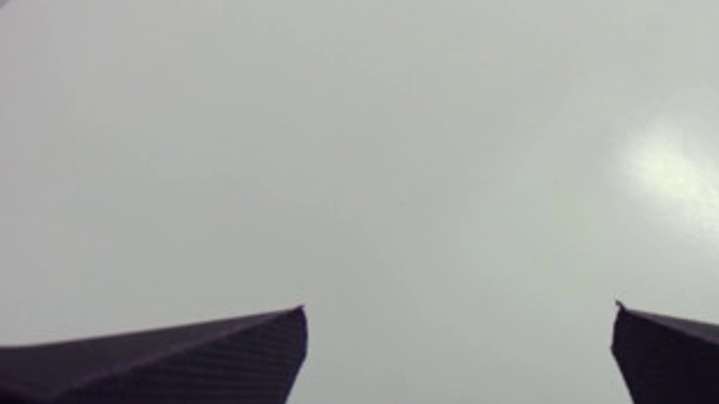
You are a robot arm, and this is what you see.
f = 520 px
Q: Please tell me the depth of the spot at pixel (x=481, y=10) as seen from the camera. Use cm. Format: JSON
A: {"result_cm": 25.2}
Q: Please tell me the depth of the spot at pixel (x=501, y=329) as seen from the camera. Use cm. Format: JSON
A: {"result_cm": 18.3}
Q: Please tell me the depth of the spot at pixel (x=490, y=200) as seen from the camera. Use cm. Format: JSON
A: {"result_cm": 20.6}
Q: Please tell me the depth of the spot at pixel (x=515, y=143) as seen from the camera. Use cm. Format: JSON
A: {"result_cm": 21.5}
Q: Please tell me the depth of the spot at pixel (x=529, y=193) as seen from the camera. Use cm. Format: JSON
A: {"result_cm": 20.4}
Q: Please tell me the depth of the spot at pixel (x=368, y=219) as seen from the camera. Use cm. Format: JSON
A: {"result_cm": 21.4}
